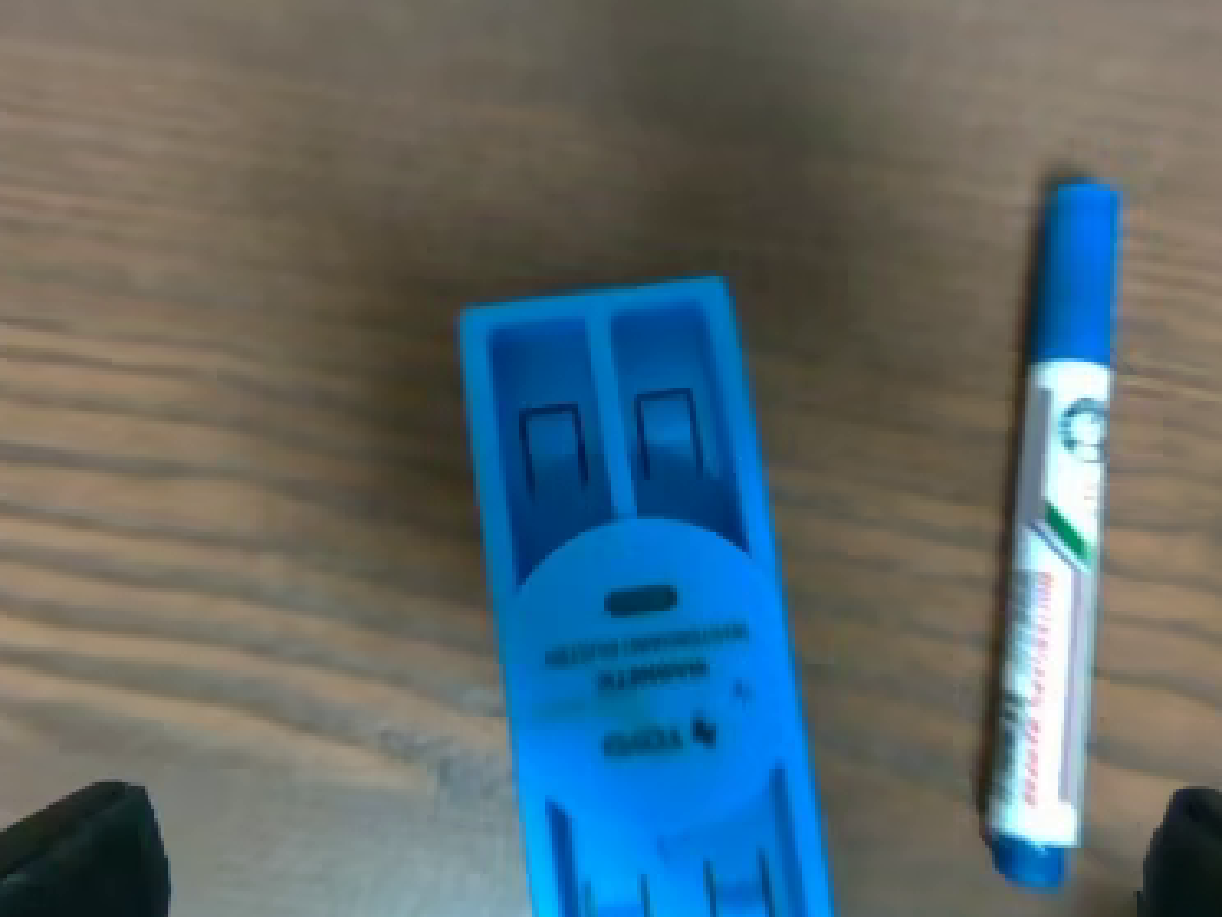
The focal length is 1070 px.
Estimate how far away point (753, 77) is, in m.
0.232
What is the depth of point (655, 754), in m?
0.184
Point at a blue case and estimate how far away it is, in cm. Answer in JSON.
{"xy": [661, 760], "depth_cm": 18.4}
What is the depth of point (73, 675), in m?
0.207
